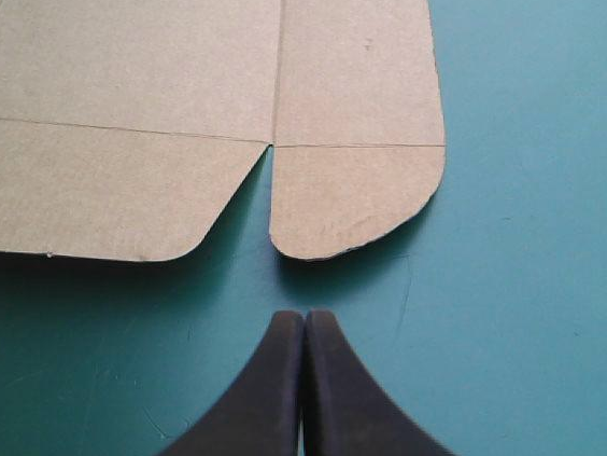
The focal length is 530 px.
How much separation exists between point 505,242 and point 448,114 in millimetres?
86

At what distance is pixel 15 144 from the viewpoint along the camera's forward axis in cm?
27.3

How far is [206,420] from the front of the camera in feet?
0.25

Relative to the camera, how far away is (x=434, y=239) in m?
0.27

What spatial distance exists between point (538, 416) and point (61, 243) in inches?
8.67

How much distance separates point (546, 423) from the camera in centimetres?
22.7

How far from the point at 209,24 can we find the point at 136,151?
4.72 inches

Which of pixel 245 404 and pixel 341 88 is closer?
pixel 245 404

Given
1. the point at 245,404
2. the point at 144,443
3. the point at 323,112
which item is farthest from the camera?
the point at 323,112

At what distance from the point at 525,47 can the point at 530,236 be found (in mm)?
138

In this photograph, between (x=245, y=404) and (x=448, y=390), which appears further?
(x=448, y=390)

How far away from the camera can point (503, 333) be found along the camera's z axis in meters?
0.25

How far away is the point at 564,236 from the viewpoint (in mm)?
270

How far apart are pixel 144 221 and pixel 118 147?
0.05m

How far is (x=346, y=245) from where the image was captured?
0.808ft

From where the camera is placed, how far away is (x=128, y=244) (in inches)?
9.55

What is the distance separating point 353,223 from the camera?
255 mm

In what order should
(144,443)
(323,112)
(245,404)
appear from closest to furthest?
(245,404)
(144,443)
(323,112)

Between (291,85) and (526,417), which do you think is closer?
(526,417)

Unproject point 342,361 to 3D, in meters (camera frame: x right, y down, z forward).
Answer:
(0.007, 0.024, 0.096)

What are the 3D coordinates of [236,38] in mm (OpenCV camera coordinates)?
(-44, -123, 341)

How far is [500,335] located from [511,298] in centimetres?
2.0

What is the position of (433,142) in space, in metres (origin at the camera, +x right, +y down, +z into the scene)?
(0.071, -0.047, 0.292)
